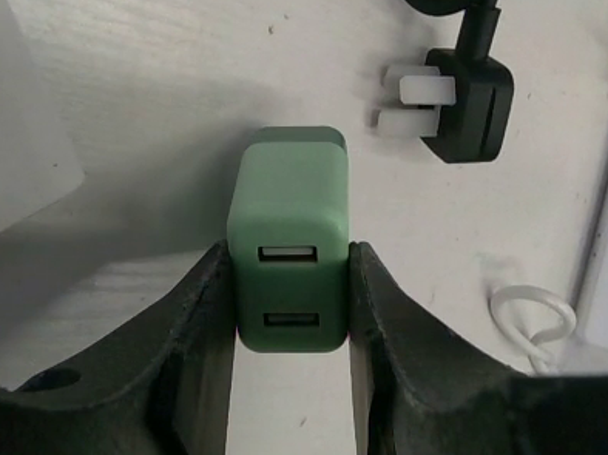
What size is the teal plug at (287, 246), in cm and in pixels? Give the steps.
True span ≈ 5.3 cm
Edges: (287, 128), (287, 350)
Span in pixels = 350 - 128 = 222 px
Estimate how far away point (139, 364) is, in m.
0.076
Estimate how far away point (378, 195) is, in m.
0.220
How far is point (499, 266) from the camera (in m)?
0.300
